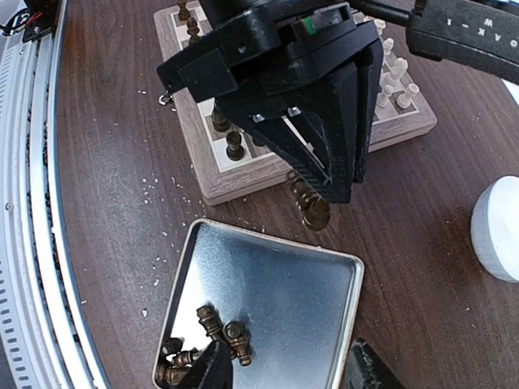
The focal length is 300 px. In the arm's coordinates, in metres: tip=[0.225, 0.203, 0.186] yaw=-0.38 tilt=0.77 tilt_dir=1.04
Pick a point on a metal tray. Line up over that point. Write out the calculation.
Metal tray: at (292, 292)
Spot straight below the gripper: (261, 320)
Error right in the image ≈ 0.028 m
Error up in the image ≈ 0.026 m
Image right, in the arm's axes = (cos(yaw), sin(yaw)) = (cos(-0.38), sin(-0.38)) = (0.929, -0.371)
Image up, in the arm's axes = (-sin(yaw), cos(yaw)) = (0.371, 0.929)
Move = error right × image right + error up × image up = 0.028 × (0.929, -0.371) + 0.026 × (0.371, 0.929) = (0.036, 0.014) m
New position = tip + move = (0.225, 0.203) + (0.036, 0.014) = (0.261, 0.217) m
Distance to move = √(0.036² + 0.014²) = 0.039 m
Lined up to begin with (within 0.02 m)? 0.039 ≥ 0.02, so no
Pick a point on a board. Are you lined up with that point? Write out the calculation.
Board: at (225, 179)
Spot straight below the gripper: (261, 320)
Error right in the image ≈ -0.035 m
Error up in the image ≈ 0.126 m
Image right, in the arm's axes = (cos(yaw), sin(yaw)) = (cos(-0.38), sin(-0.38)) = (0.929, -0.371)
Image up, in the arm's axes = (-sin(yaw), cos(yaw)) = (0.371, 0.929)
Move = error right × image right + error up × image up = -0.035 × (0.929, -0.371) + 0.126 × (0.371, 0.929) = (0.014, 0.130) m
New position = tip + move = (0.225, 0.203) + (0.014, 0.130) = (0.239, 0.333) m
Distance to move = √(0.014² + 0.130²) = 0.131 m
Lined up (within 0.02 m)? 0.131 ≥ 0.02, so no
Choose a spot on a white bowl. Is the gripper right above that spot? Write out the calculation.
White bowl: at (509, 227)
Spot straight below the gripper: (261, 320)
Error right in the image ≈ 0.300 m
Error up in the image ≈ 0.079 m
Image right, in the arm's axes = (cos(yaw), sin(yaw)) = (cos(-0.38), sin(-0.38)) = (0.929, -0.371)
Image up, in the arm's axes = (-sin(yaw), cos(yaw)) = (0.371, 0.929)
Move = error right × image right + error up × image up = 0.300 × (0.929, -0.371) + 0.079 × (0.371, 0.929) = (0.308, -0.038) m
New position = tip + move = (0.225, 0.203) + (0.308, -0.038) = (0.533, 0.165) m
Distance to move = √(0.308² + (-0.038)²) = 0.310 m
Lined up (within 0.02 m)? 0.310 ≥ 0.02, so no
